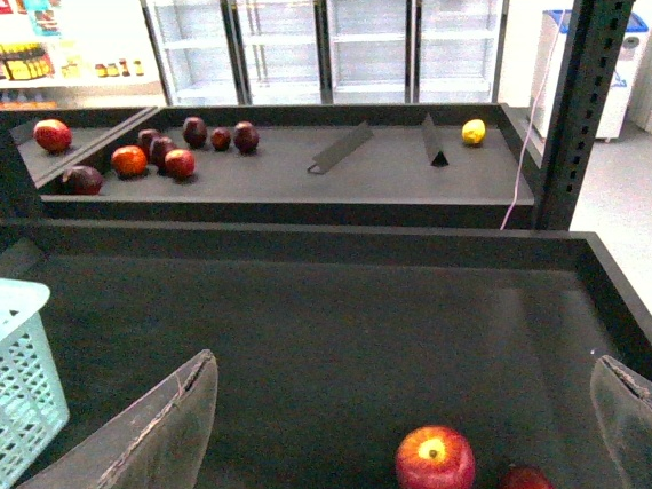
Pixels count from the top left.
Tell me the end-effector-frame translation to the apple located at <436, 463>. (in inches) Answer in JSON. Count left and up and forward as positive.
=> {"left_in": -2.4, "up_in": -12.9, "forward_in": 8.6}
